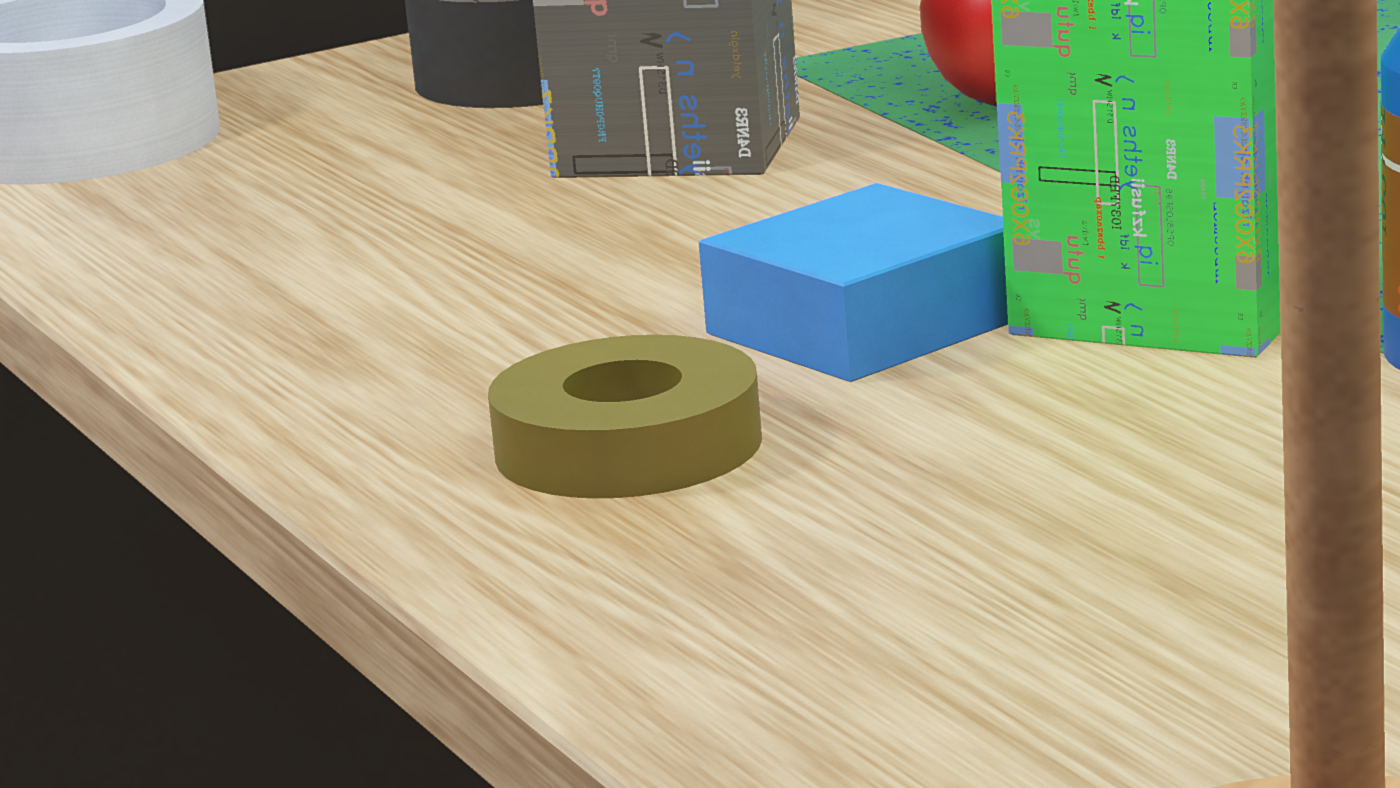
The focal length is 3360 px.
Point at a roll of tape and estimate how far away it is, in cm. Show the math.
Pixel: (625, 416)
Edges: (491, 428), (759, 404)
Apparent size = √((759 − 491)² + (428 − 404)²) = 269 px
Actual size ≈ 7.1 cm
Depth = focal length × actual size / apparent size = 3360 × 7.1 / 269 = 88.7 cm
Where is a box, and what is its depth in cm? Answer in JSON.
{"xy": [857, 281], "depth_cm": 92.6}
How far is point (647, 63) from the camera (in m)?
1.121
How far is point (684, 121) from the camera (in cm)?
112.6
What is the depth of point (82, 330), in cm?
103.1
